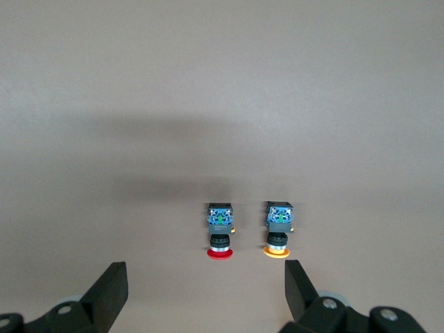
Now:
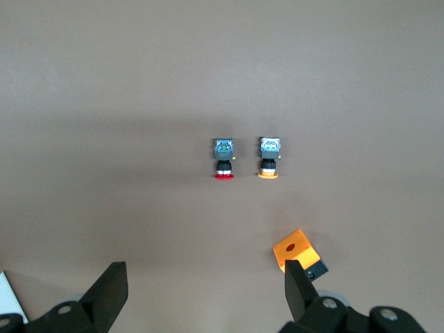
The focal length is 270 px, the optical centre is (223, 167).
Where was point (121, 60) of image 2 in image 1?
[88, 104]
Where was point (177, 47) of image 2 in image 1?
[162, 88]
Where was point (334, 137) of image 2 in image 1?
[362, 202]
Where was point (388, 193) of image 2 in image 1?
[429, 271]
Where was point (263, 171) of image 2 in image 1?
[271, 247]
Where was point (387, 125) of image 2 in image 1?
[429, 187]
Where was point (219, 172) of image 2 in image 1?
[214, 249]
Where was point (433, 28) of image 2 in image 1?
out of view
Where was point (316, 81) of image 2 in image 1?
[339, 133]
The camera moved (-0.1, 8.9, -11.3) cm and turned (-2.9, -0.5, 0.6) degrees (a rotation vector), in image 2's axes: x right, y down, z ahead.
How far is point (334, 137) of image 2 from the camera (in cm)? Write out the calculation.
Match in image 1: (362, 202)
Lens distortion: small
Without the rotation = (362, 202) rotated by (2.9, 0.5, -0.6) degrees = (365, 187)
Shift in y = 187 − 137 = 50 px
Pixels from centre = 187 − 167 = 20 px
Depth = (focal length × move down − pixels from centre × move ahead) ÷ shift = (270 × 8.9 − 20 × (-11.3)) ÷ 50 = (2403 − (-226)) ÷ 50 = 2629 ÷ 50 = 52.6 cm
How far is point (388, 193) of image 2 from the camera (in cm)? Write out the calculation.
Match in image 1: (429, 271)
Lens distortion: small
Without the rotation = (429, 271) rotated by (2.9, 0.5, -0.6) degrees = (430, 254)
Shift in y = 254 − 193 = 61 px
Pixels from centre = 254 − 167 = 87 px
Depth = (focal length × move down − pixels from centre × move ahead) ÷ shift = (270 × 8.9 − 87 × (-11.3)) ÷ 61 = (2403 − (-983.1)) ÷ 61 = 3386.1 ÷ 61 = 55.5 cm
